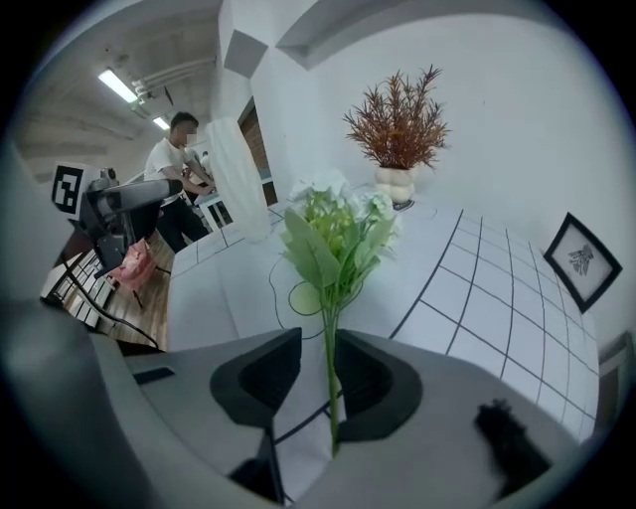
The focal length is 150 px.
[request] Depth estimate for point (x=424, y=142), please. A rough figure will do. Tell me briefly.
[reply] Looks like 22cm.
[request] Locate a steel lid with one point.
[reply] I'd need a view that shows the steel lid, and this one doesn't.
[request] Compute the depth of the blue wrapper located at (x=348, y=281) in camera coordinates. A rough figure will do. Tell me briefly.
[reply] I don't see a blue wrapper.
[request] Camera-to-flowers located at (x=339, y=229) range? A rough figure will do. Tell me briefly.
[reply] The camera is 15cm from the flowers located at (x=339, y=229).
